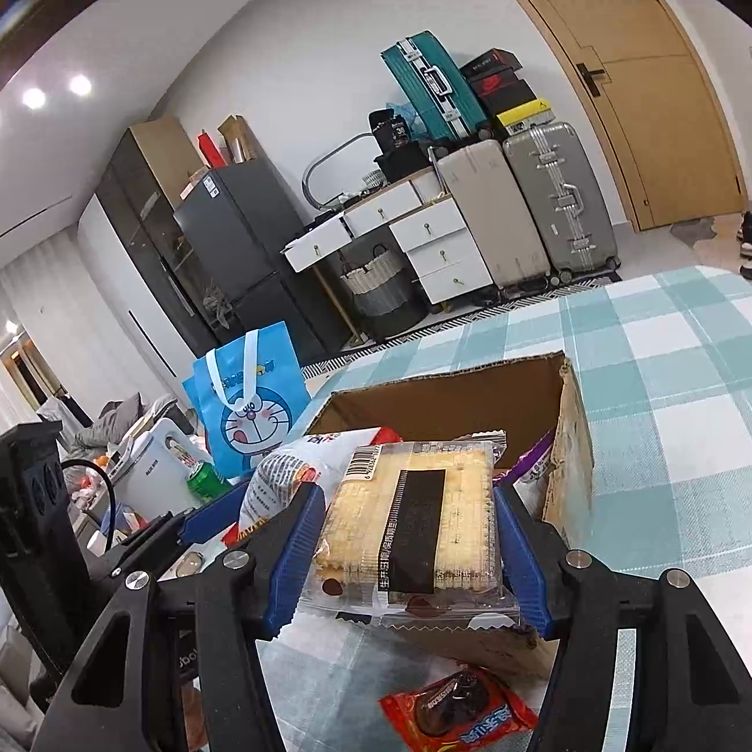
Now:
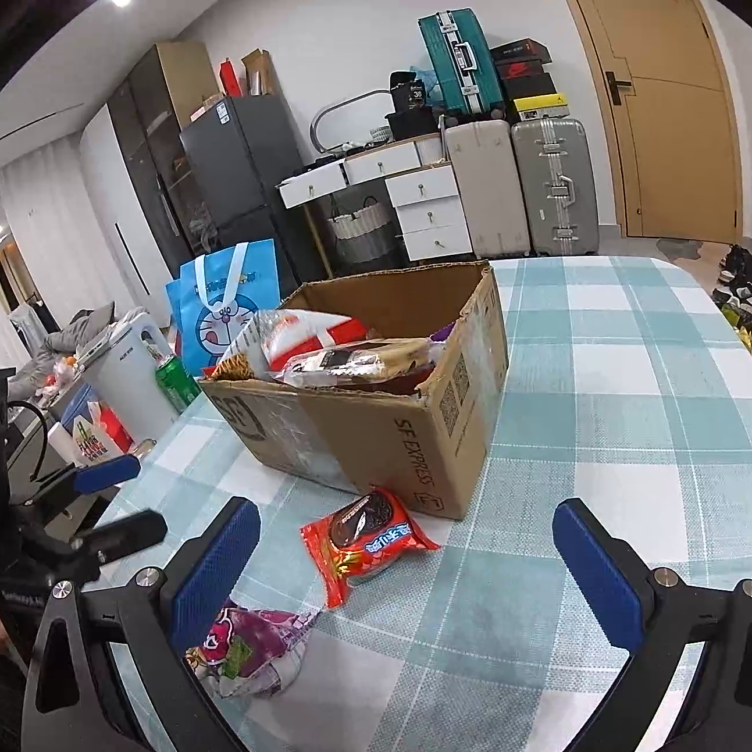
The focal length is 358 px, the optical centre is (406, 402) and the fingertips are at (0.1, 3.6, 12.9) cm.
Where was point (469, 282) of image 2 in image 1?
[540, 381]
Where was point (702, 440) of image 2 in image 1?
out of view
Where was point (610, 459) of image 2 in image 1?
[721, 567]
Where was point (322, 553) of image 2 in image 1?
[409, 733]
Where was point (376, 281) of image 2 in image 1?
[419, 385]
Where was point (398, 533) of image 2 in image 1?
[497, 720]
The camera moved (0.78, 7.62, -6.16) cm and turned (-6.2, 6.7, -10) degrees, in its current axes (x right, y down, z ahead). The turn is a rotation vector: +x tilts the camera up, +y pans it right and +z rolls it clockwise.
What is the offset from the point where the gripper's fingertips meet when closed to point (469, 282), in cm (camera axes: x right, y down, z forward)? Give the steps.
Match in image 1: (540, 381)
Lens distortion: too large to triangulate
Depth by eye ≈ 29.2 cm
Right of the camera ≈ 5.4 cm
Down from the camera ≈ -10.3 cm
Offset = (right, down, depth) − fingertips = (5.4, -10.3, 29.2) − (0.1, 3.6, 12.9) = (5.3, -13.9, 16.3) cm
Is that point where the fingertips would close? no
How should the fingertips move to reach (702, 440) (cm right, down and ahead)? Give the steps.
Match in image 1: out of view, so can't triangulate
Depth by eye ≈ 21.4 cm
Right of the camera ≈ 23.9 cm
Down from the camera ≈ 3.1 cm
Offset = (right, down, depth) − fingertips = (23.9, 3.1, 21.4) − (0.1, 3.6, 12.9) = (23.8, -0.5, 8.5) cm
Is that point where the fingertips would close? no
